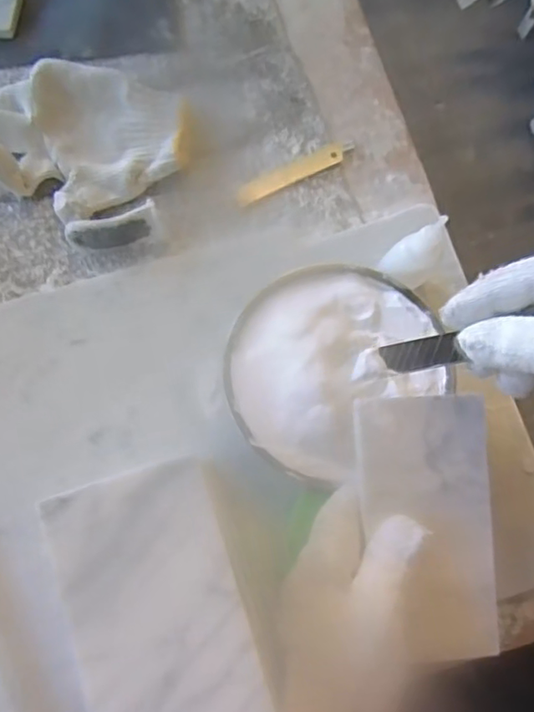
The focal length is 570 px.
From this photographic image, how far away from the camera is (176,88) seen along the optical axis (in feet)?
1.57

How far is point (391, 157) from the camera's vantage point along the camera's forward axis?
19.26 inches

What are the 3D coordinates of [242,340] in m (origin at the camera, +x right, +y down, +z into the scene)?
(-0.016, -0.009, 0.380)

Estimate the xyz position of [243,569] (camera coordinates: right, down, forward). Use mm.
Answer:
(-16, 147, 380)

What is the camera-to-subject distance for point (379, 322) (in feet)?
1.27

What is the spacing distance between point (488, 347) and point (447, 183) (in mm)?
1313

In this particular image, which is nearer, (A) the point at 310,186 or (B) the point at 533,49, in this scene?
(A) the point at 310,186

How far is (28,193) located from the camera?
447 millimetres

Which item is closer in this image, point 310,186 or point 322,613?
point 322,613

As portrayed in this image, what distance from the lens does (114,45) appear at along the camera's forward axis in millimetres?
494

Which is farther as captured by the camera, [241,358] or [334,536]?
[241,358]

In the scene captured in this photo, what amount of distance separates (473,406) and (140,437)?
22.0cm

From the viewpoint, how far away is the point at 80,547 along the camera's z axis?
0.791 feet

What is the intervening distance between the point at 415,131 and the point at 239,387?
4.299ft

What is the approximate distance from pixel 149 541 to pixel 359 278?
0.766 ft

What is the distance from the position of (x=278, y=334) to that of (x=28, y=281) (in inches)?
8.00

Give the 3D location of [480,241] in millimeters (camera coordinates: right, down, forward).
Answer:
(536, -283, 1501)

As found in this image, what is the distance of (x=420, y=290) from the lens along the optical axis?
39.3 centimetres

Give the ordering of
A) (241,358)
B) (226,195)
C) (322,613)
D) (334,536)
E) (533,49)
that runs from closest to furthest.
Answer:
(322,613), (334,536), (241,358), (226,195), (533,49)

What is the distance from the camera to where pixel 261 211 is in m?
0.46

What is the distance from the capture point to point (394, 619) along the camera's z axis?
11.08 inches

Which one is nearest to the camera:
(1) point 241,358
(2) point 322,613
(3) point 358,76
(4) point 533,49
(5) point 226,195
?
(2) point 322,613

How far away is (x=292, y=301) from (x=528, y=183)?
1.29 metres
